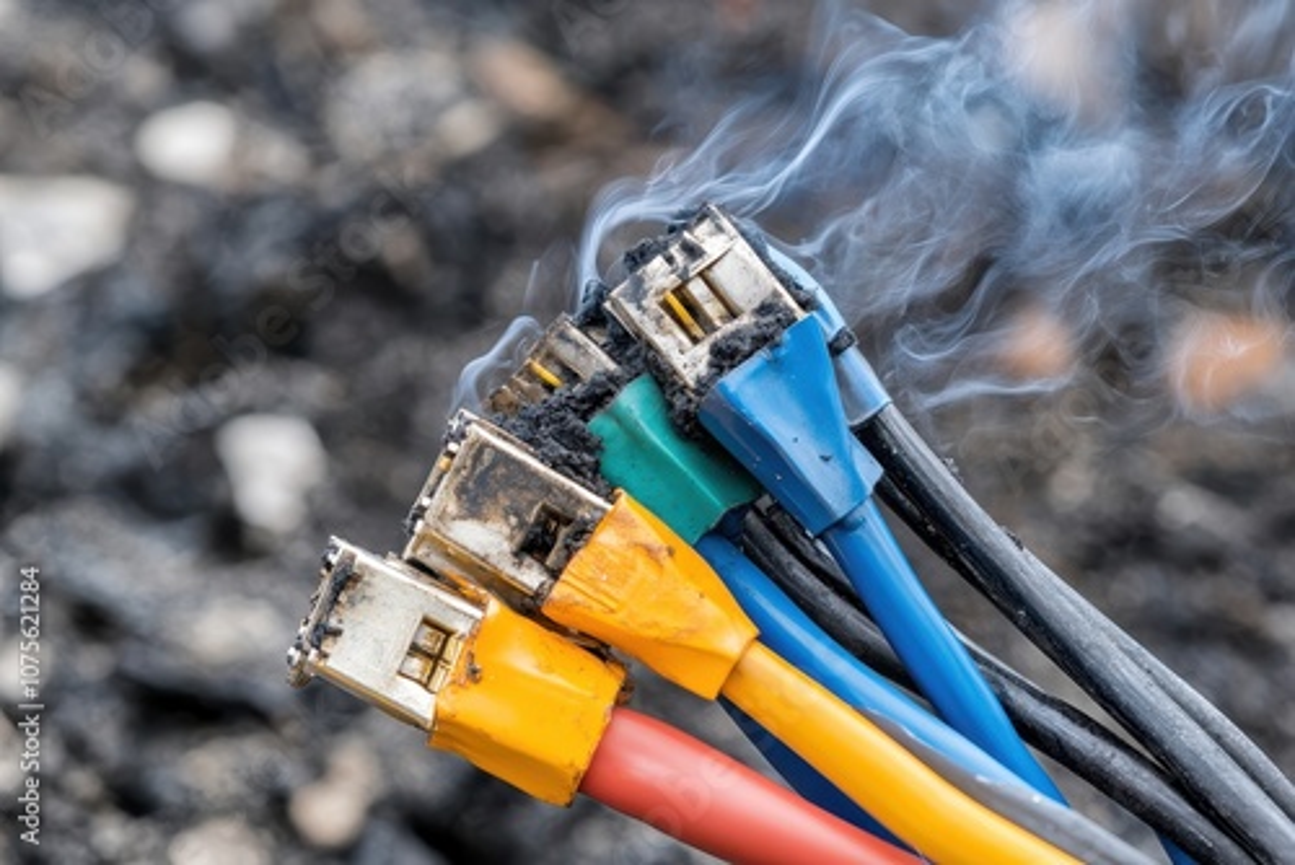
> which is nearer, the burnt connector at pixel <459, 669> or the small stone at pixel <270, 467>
The burnt connector
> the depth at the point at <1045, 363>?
~29.0cm
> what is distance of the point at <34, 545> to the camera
~27.7cm
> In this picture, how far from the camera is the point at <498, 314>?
~28.8cm
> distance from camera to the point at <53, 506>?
~27.8cm
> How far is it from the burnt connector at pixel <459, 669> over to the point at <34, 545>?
~7.9cm
